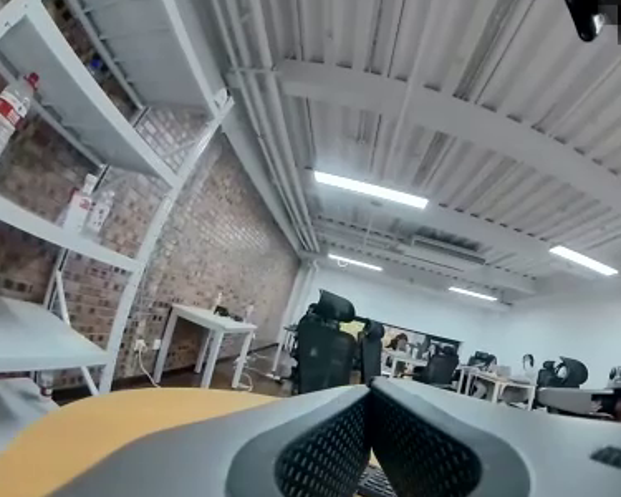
Along the viewing direction, how far away is the surface at 335,72, in m? Tell me briefly.
=> Looks like 1.7 m.
Along the viewing direction, how far away is the surface at 444,242, in m? Tell me briefly.
=> Looks like 3.8 m.
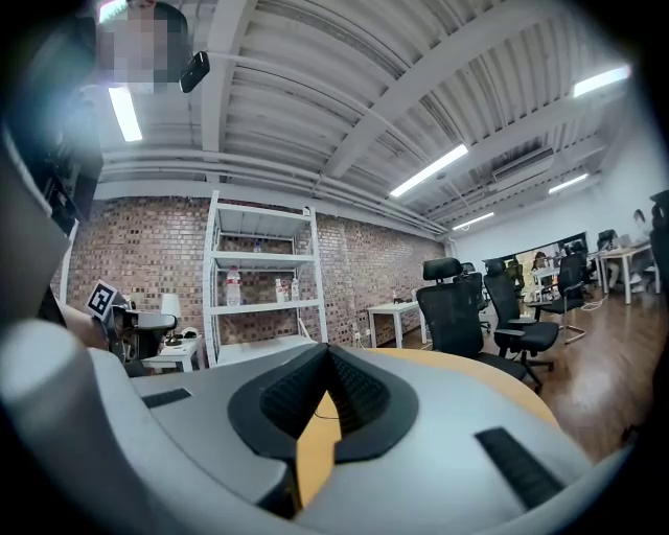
Along the viewing direction, how far away is the surface at 474,223, in m? Tell me briefly.
=> Looks like 3.3 m.
Along the viewing direction, how far away is the surface at 290,300, in m? Tell me briefly.
=> Looks like 1.8 m.
